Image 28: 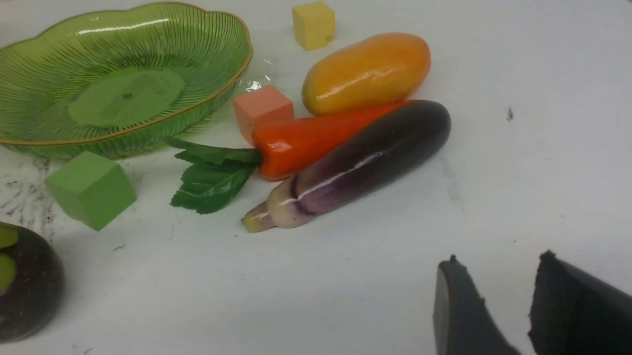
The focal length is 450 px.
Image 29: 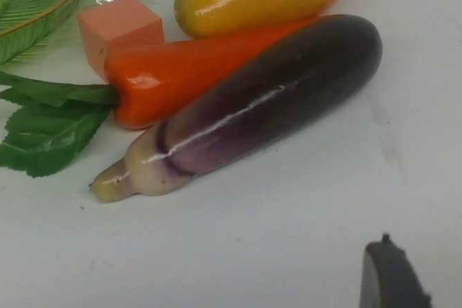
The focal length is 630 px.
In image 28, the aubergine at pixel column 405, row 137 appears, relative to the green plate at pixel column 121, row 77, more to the right.
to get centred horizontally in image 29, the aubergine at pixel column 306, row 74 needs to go left.
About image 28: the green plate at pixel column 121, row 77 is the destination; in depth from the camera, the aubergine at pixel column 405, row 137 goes farther
